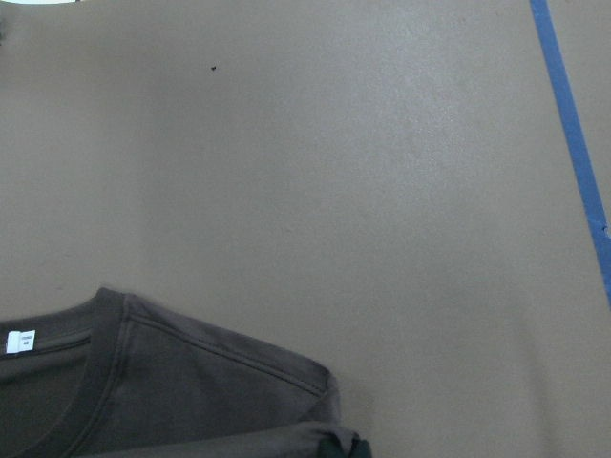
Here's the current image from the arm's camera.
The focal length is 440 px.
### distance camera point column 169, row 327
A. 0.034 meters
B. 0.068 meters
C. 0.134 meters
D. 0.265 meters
D.

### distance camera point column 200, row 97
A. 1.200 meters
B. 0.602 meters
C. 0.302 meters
C.

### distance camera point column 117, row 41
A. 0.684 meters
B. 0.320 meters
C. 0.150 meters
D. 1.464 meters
B.

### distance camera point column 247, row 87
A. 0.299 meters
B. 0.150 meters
A.

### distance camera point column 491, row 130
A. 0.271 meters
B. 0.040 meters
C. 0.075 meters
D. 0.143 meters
A.

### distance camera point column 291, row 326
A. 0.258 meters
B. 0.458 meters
A.

